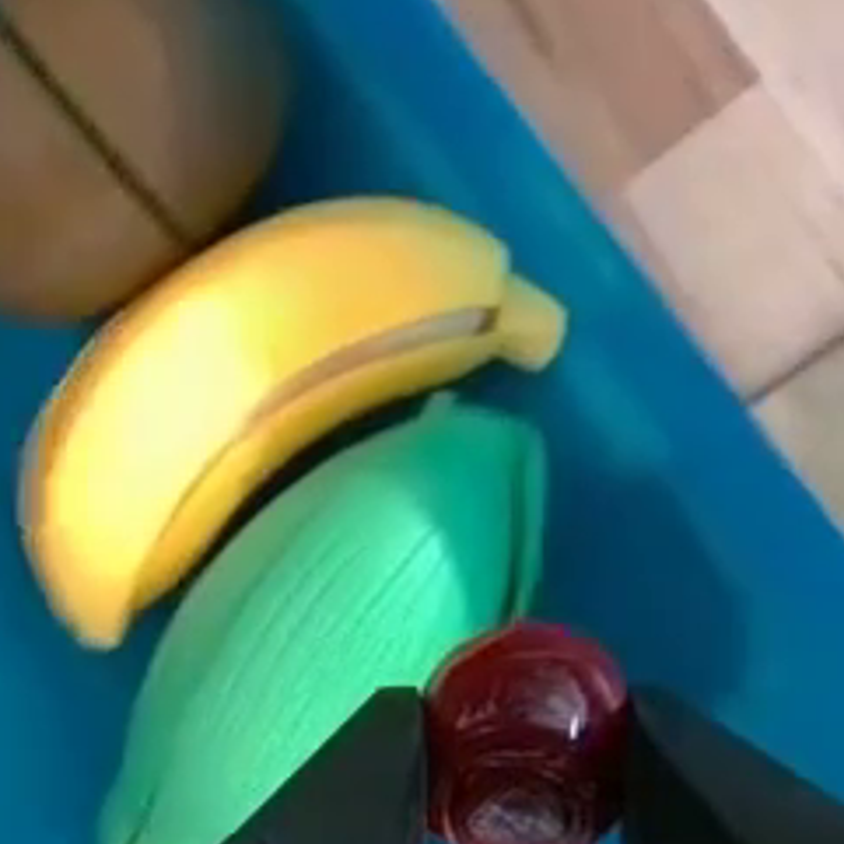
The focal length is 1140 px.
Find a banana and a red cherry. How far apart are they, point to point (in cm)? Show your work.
Banana: pixel (351, 299), depth ≈ 16.8 cm
Red cherry: pixel (530, 691), depth ≈ 9.7 cm
Difference in the image plane ≈ 5.2 cm
Depth difference = 16.8 - 9.7 = 7.1 cm
Total distance = sqrt(difference in the image plane^2 + depth difference^2) = sqrt(5.2^2 + 7.1^2) = 8.8 cm
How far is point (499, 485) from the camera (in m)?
0.174
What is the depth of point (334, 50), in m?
0.187
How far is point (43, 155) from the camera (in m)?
0.160
